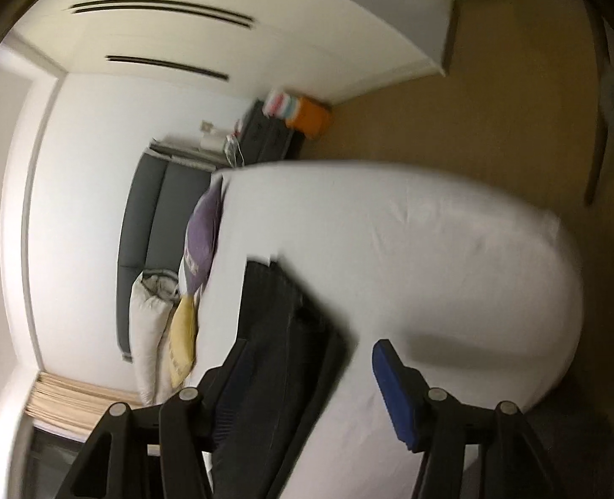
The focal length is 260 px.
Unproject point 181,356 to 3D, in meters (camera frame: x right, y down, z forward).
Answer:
(-0.626, 0.515, 1.095)

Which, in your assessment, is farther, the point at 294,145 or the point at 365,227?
the point at 294,145

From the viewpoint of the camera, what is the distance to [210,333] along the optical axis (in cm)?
80.4

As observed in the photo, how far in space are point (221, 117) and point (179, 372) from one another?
6.426 feet

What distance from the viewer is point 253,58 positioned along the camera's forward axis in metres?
1.184

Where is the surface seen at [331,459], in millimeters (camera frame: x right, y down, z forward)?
(18, 155, 146)

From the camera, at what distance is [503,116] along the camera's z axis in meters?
0.519

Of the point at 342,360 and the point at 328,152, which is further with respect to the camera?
the point at 328,152

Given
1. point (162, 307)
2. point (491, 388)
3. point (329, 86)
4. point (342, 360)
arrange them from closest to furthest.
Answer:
point (491, 388)
point (342, 360)
point (329, 86)
point (162, 307)

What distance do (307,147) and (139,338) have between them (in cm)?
189.8

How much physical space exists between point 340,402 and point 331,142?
1.524 meters

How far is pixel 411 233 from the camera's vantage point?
0.488ft

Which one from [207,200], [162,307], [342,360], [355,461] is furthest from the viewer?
[162,307]

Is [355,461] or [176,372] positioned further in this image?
[176,372]

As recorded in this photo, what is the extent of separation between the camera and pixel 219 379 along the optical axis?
79 millimetres

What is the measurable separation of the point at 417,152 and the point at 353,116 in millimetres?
641

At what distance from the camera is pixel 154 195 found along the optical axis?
186.5 cm

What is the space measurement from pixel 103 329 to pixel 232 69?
8.725 ft

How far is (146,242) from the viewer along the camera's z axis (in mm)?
1940

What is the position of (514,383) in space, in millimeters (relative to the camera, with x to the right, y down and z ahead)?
(85, 52, 70)

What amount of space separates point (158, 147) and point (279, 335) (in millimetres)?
2148

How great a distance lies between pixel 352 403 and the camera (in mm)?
151

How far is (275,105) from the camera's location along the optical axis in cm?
146.4
